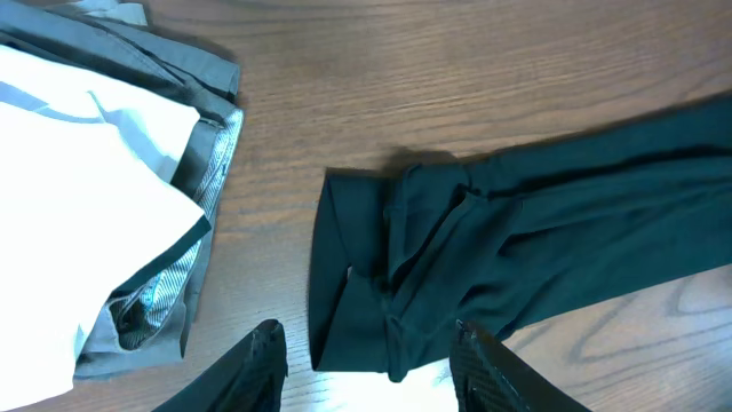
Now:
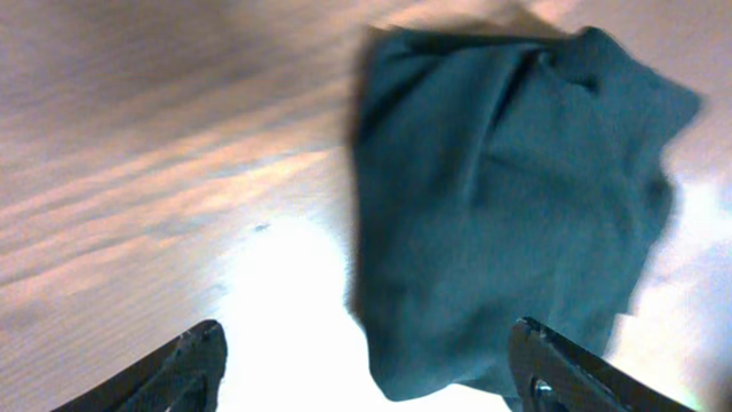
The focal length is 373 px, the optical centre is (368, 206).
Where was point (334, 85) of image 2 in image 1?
[508, 140]
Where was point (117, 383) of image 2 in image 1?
on the gripper
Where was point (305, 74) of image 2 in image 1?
[496, 132]
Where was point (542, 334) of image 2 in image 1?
on the gripper
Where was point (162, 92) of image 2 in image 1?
[433, 123]
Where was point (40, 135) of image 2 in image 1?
[380, 129]
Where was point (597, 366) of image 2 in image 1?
on the gripper
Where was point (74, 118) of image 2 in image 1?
[395, 125]
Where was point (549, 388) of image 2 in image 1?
on the gripper
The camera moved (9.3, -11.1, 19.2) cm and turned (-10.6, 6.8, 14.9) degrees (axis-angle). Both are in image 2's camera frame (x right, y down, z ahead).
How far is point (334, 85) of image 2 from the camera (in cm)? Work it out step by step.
Match in image 1: (508, 140)
Lens distortion: small
Without the rotation = (508, 140) rotated by (10.6, -6.8, -14.9) degrees = (436, 40)
Shift in x = 436 - 334 = 102 px
Pixels from centre = 436 - 368 = 68 px
Depth = (focal length * move right - pixels from centre * move ahead) / shift = (373 * 9.3 - 68 * 19.2) / 102 = (3468.9 - 1305.6) / 102 = 2163.3 / 102 = 21.2 cm
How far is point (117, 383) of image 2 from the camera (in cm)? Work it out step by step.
Match in image 1: it moves with the camera, so can't triangulate
Depth ~ 6.1 cm
